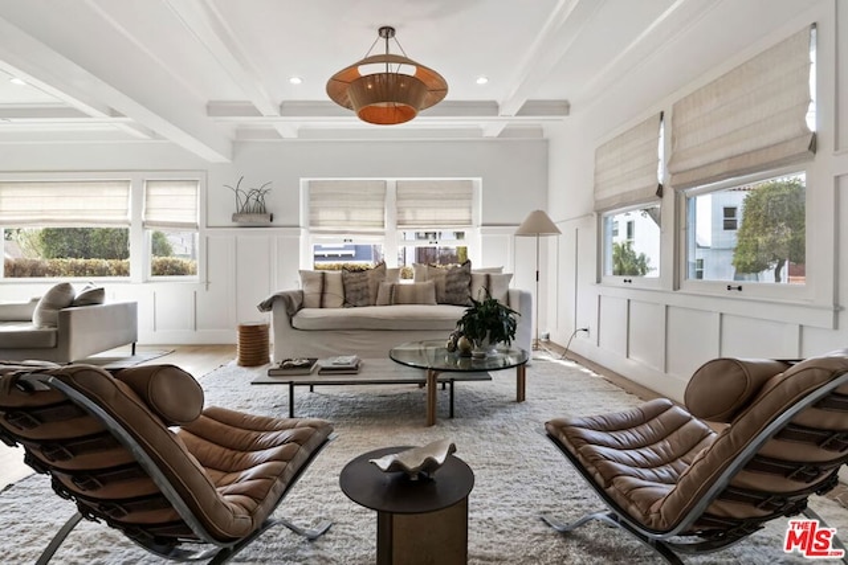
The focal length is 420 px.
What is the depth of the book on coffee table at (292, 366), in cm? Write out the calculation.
Edges: (267, 369), (314, 367)
True size ~ 30.3 cm
Size in the image = sqrt((314 - 267)**2 + (369 - 367)**2) = 47 px
Depth = focal length * true size / size in the image = 420 * 30.3 / 47 = 270.8 cm
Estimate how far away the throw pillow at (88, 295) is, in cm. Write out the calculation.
Edges: (71, 303), (104, 300)
True size ~ 31.7 cm
Size in the image = sqrt((104 - 71)**2 + (303 - 300)**2) = 33 px
Depth = focal length * true size / size in the image = 420 * 31.7 / 33 = 403.5 cm
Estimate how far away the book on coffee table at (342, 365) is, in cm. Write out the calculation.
Edges: (318, 365), (361, 364)
True size ~ 28.5 cm
Size in the image = sqrt((361 - 318)**2 + (365 - 364)**2) = 43 px
Depth = focal length * true size / size in the image = 420 * 28.5 / 43 = 278.4 cm
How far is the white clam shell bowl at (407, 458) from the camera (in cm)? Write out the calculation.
Edges: (372, 464), (454, 443)
True size ~ 24.6 cm
Size in the image = sqrt((454 - 372)**2 + (464 - 443)**2) = 85 px
Depth = focal length * true size / size in the image = 420 * 24.6 / 85 = 121.6 cm
